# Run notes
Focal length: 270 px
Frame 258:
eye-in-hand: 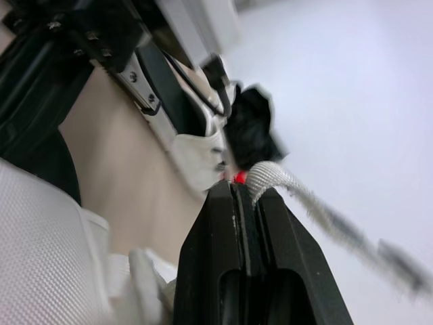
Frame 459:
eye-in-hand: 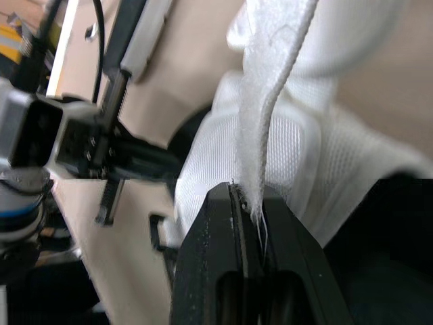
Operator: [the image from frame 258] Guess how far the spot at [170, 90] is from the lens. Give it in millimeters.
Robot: approx. 298mm
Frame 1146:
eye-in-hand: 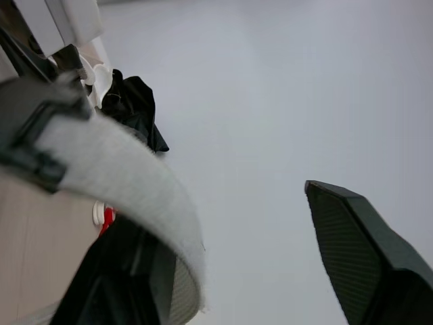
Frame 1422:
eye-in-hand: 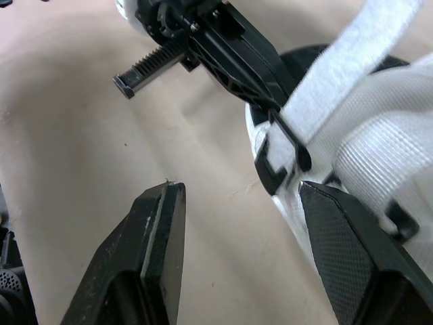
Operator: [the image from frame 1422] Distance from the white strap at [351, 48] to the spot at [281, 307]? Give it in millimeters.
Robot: approx. 119mm
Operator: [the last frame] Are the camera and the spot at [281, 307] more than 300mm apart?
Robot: no
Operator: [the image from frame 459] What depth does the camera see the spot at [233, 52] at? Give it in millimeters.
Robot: approx. 196mm
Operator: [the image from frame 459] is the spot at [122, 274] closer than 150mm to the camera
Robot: no
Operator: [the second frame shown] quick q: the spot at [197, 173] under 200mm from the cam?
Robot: yes
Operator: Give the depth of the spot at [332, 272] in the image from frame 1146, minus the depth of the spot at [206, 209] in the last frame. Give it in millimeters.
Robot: -78mm
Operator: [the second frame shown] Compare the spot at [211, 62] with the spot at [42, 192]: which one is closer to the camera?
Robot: the spot at [211, 62]
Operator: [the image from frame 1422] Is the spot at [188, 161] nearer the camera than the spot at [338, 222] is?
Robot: no
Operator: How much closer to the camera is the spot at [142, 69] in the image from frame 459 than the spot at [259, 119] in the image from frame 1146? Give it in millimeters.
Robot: 509mm
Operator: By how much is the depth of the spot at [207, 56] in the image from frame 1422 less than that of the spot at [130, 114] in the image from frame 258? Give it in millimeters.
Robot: 131mm
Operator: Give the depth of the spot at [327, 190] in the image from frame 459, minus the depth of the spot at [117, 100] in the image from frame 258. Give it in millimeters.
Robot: -159mm
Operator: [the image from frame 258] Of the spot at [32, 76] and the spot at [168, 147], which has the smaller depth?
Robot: the spot at [32, 76]
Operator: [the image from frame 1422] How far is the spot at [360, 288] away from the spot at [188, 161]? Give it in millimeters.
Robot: approx. 125mm
